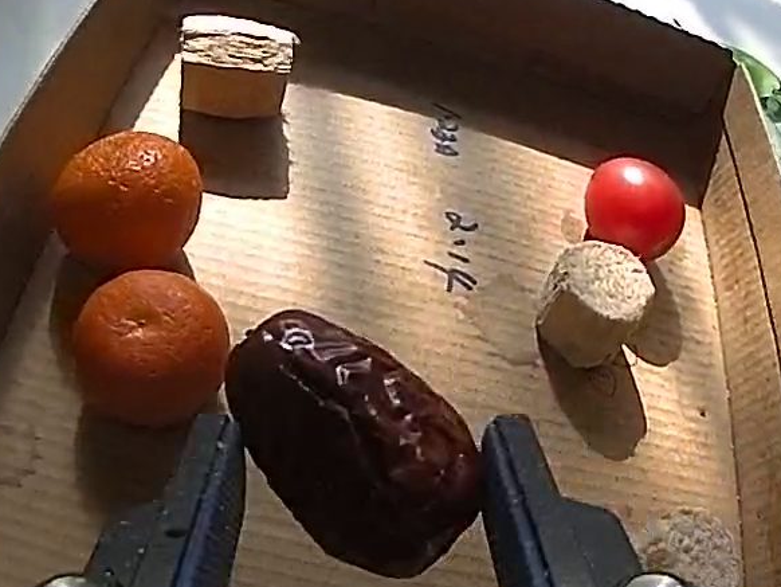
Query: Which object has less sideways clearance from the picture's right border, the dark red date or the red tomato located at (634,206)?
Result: The red tomato
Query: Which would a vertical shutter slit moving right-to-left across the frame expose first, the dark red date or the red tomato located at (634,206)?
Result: The red tomato
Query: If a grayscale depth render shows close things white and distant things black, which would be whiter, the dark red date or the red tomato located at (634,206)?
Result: The dark red date
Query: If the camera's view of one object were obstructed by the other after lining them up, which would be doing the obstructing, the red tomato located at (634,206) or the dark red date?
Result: The dark red date
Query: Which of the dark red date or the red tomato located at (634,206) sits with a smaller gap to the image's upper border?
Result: The red tomato
